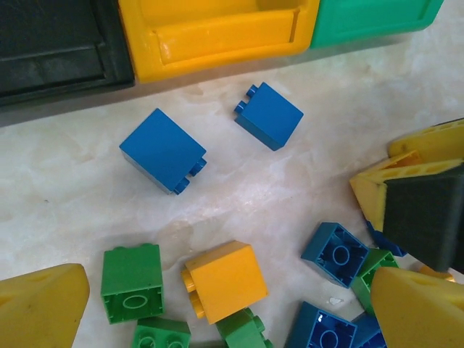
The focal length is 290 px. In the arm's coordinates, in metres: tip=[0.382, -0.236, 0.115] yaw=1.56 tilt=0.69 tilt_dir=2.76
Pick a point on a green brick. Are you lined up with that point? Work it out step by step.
Green brick: at (155, 333)
Where the gripper would land if it went straight down: (185, 254)
Error right in the picture ≈ -0.019 m
Error up in the picture ≈ -0.041 m
Picture right, in the arm's axes = (cos(yaw), sin(yaw)) = (cos(1.56), sin(1.56)) = (0.011, 1.000)
Picture up, in the arm's axes = (-sin(yaw), cos(yaw)) = (-1.000, 0.011)
Move = error right · picture right + error up · picture up = -0.019 · (0.011, 1.000) + (-0.041) · (-1.000, 0.011) = (0.041, -0.019) m
Goal = tip + move = (0.382, -0.236) + (0.041, -0.019) = (0.423, -0.255) m
Length of the move = √(0.041² + (-0.019)²) = 0.045 m
Lined up (within 0.02 m)? 0.045 ≥ 0.02, so no
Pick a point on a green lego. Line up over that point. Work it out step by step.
Green lego: at (133, 293)
Where the gripper would land if it went straight down: (185, 254)
Error right in the picture ≈ -0.032 m
Error up in the picture ≈ -0.019 m
Picture right, in the arm's axes = (cos(yaw), sin(yaw)) = (cos(1.56), sin(1.56)) = (0.011, 1.000)
Picture up, in the arm's axes = (-sin(yaw), cos(yaw)) = (-1.000, 0.011)
Move = error right · picture right + error up · picture up = -0.032 · (0.011, 1.000) + (-0.019) · (-1.000, 0.011) = (0.019, -0.032) m
Goal = tip + move = (0.382, -0.236) + (0.019, -0.032) = (0.401, -0.268) m
Length of the move = √(0.019² + (-0.032)²) = 0.037 m
Lined up before moving (within 0.02 m)? 0.037 ≥ 0.02, so no
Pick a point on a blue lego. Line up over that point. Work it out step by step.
Blue lego: at (158, 148)
Where the gripper would land if it went straight down: (185, 254)
Error right in the picture ≈ -0.022 m
Error up in the picture ≈ 0.062 m
Picture right, in the arm's axes = (cos(yaw), sin(yaw)) = (cos(1.56), sin(1.56)) = (0.011, 1.000)
Picture up, in the arm's axes = (-sin(yaw), cos(yaw)) = (-1.000, 0.011)
Move = error right · picture right + error up · picture up = -0.022 · (0.011, 1.000) + 0.062 · (-1.000, 0.011) = (-0.062, -0.021) m
Goal = tip + move = (0.382, -0.236) + (-0.062, -0.021) = (0.320, -0.257) m
Length of the move = √((-0.062)² + (-0.021)²) = 0.065 m
Lined up before moving (within 0.02 m)? 0.065 ≥ 0.02, so no
